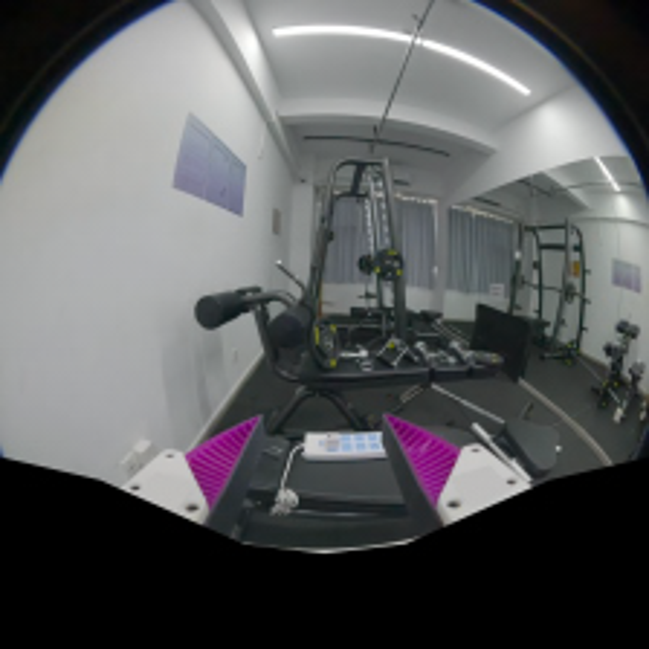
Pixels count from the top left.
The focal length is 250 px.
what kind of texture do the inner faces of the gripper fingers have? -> they have a ribbed texture made of parallel ridges.
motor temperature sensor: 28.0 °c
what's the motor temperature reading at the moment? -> the motor temperature reads 28.0 °c.
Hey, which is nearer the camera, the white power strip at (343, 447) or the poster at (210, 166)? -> white power strip
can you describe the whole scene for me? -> it's a small gym room with white walls, dark flooring and a tall black weight machine in the middle. there's padded exercise equipment closer to the camera, grey curtains at the back and a big mirror on the right. a white power strip with a bundled cord lies in front of the open gripper.
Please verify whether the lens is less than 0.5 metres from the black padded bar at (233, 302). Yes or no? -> No
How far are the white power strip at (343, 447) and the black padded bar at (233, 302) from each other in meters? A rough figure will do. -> 0.8
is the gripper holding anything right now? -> no, its jaws are open and nothing is clamped between them.
